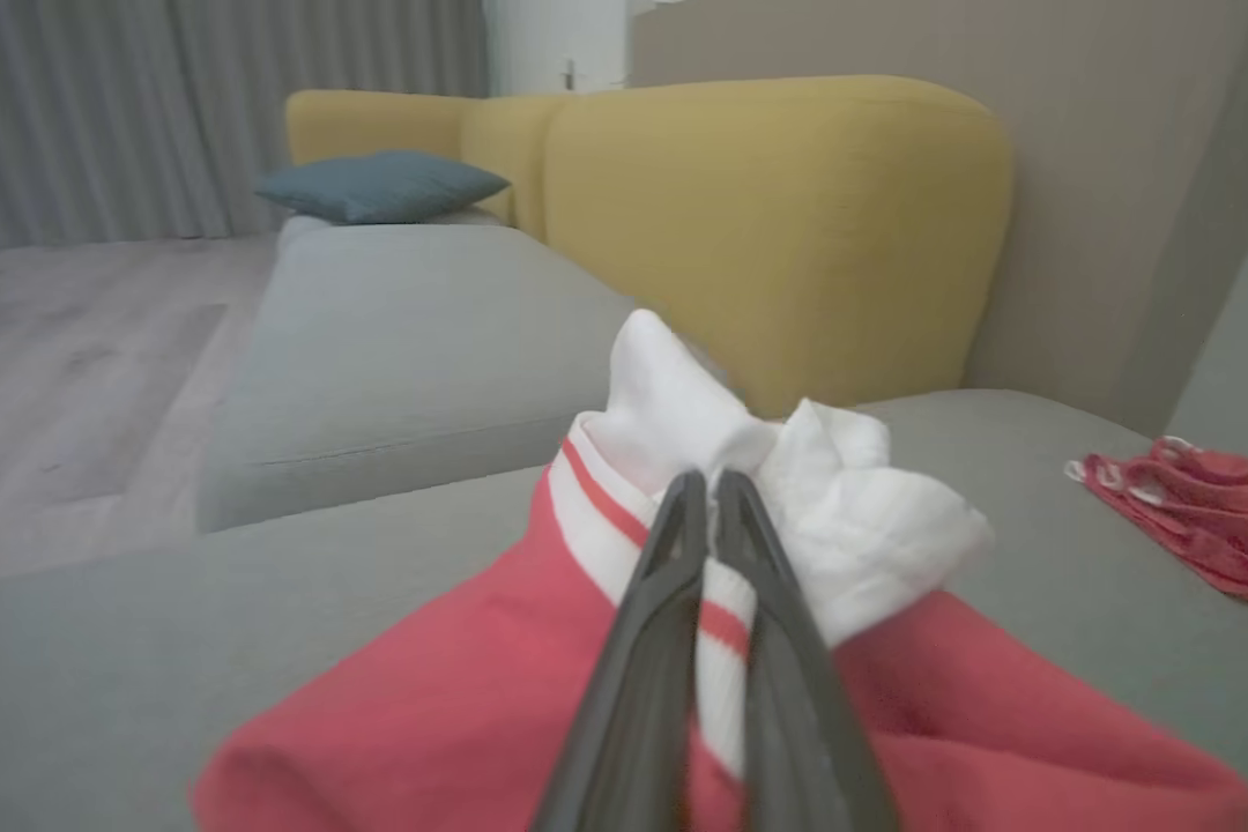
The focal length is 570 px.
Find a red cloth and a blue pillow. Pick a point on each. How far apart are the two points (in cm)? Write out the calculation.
Red cloth: pixel (1230, 512), depth ≈ 36.1 cm
Blue pillow: pixel (398, 186), depth ≈ 142.0 cm
Offset in the image plane ≈ 134.0 cm
Depth offset = 142.0 - 36.1 = 105.9 cm
Straight-line distance = √(offset in the image plane² + depth offset²) = √(134.0² + 105.9²) = 170.8 cm
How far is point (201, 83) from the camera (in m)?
2.562
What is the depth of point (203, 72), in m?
2.549
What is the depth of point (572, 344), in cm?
69.0
